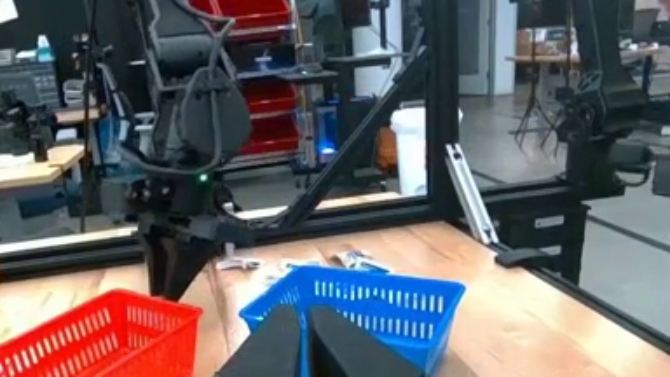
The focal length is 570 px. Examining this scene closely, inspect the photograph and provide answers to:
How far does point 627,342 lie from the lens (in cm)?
48.8

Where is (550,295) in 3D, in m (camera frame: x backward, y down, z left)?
(-0.584, 0.107, -0.209)

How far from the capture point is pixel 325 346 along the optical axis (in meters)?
0.087

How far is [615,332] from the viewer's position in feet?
1.658

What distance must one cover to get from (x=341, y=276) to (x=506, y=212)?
38.3 centimetres

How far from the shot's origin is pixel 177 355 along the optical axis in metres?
0.417

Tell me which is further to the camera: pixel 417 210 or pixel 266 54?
pixel 266 54

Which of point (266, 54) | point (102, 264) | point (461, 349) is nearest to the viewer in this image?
point (461, 349)

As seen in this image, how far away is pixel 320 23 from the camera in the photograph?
144.88 inches

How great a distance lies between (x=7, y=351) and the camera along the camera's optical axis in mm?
396

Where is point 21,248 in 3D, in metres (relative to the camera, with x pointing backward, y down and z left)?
(-0.741, 0.083, 0.443)

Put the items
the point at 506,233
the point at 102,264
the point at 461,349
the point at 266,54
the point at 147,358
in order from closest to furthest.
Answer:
the point at 147,358
the point at 461,349
the point at 102,264
the point at 506,233
the point at 266,54

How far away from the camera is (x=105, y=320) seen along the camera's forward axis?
0.474m

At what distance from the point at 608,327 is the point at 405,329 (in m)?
0.180

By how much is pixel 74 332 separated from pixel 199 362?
111 millimetres

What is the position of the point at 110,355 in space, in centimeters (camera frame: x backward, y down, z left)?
(-47.1, 14.8, 20.0)

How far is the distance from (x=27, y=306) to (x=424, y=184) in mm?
569

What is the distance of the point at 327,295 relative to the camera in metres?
0.506

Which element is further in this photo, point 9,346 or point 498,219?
point 498,219

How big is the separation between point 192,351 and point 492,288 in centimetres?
32.2

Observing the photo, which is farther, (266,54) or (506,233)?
(266,54)

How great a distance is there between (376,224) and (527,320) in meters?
0.319

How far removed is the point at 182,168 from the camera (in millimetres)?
481
